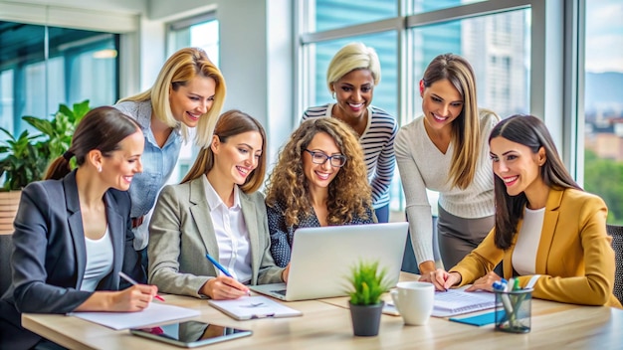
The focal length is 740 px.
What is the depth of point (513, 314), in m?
1.765
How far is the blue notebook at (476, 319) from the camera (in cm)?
185.6
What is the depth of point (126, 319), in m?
1.825
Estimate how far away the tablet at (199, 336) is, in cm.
167.2
